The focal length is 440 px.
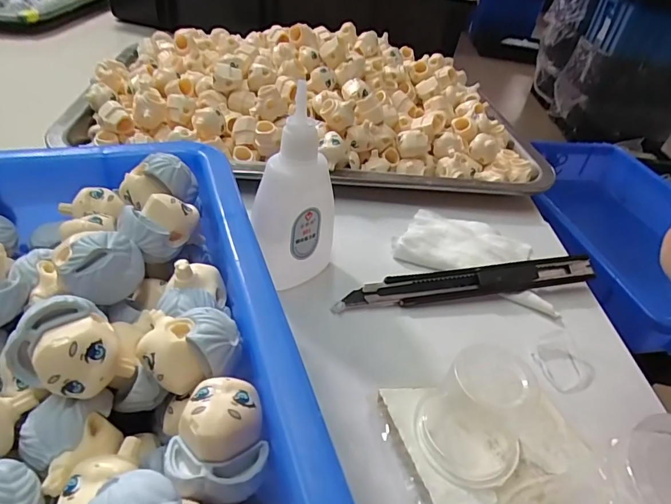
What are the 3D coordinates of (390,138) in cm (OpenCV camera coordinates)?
(3.9, -8.2, 31.9)

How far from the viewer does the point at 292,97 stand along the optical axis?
1.040 feet

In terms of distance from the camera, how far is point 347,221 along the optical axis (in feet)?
0.931

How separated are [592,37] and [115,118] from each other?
9.103ft

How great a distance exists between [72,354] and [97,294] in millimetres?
34

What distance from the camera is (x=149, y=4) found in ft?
1.695

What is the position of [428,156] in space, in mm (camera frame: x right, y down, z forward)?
(69, -71, 329)

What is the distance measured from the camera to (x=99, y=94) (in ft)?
1.021

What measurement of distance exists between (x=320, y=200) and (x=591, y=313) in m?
0.162

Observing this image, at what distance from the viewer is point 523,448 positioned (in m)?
0.164

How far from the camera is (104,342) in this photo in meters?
0.116

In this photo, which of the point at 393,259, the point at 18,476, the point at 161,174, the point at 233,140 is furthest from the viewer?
the point at 233,140

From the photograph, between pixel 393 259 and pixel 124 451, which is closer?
pixel 124 451

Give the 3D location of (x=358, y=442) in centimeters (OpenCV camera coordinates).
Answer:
(0.9, 7.2, 16.8)

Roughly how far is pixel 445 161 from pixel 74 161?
236 millimetres

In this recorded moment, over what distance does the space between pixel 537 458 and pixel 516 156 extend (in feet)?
0.801

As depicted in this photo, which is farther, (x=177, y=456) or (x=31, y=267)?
(x=31, y=267)

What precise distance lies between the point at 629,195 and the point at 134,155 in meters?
0.775

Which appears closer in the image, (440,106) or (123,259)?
(123,259)

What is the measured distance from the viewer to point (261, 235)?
0.204m

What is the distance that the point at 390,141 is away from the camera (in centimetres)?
32.1

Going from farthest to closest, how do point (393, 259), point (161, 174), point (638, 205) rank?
point (638, 205)
point (393, 259)
point (161, 174)

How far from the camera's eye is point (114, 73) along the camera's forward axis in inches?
13.21
